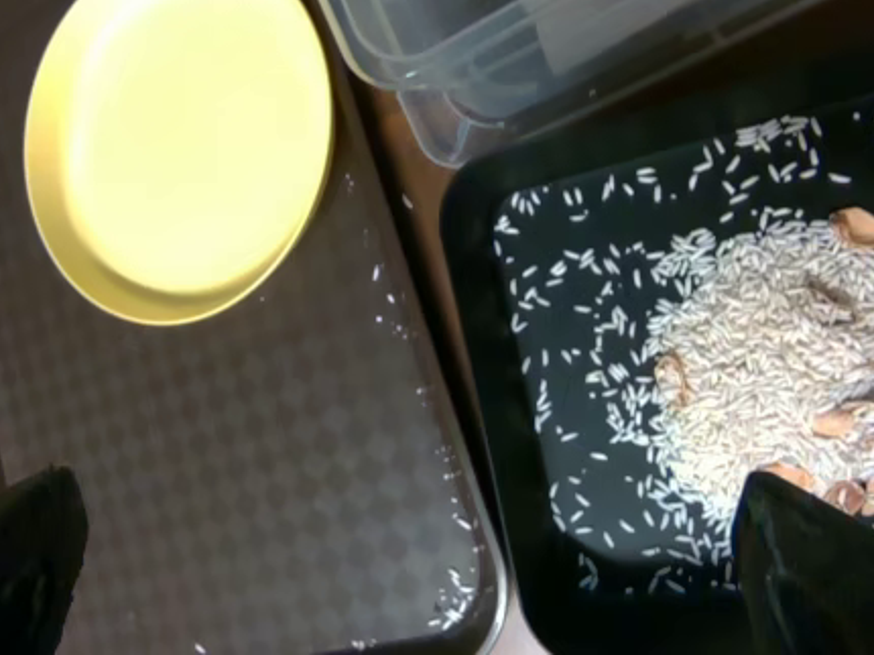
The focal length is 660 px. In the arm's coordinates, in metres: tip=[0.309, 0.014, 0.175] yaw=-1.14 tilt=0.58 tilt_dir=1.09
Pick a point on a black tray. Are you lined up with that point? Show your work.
Black tray: pixel (606, 621)
Going straight down, the gripper lands at: (574, 384)
Offset right in the image ≈ 0.013 m
Offset up in the image ≈ -0.090 m
Image right, in the arm's axes = (cos(yaw), sin(yaw)) = (cos(-1.14), sin(-1.14)) = (0.418, -0.909)
Image up, in the arm's axes = (-sin(yaw), cos(yaw)) = (0.909, 0.418)
Move = offset right · image right + offset up · image up = 0.013 · (0.418, -0.909) + (-0.090) · (0.909, 0.418) = (-0.076, -0.049) m
New position = tip + move = (0.309, 0.014) + (-0.076, -0.049) = (0.233, -0.035) m
Length of the move = √((-0.076)² + (-0.049)²) = 0.090 m
Lined up (within 0.02 m)? 0.090 ≥ 0.02, so no
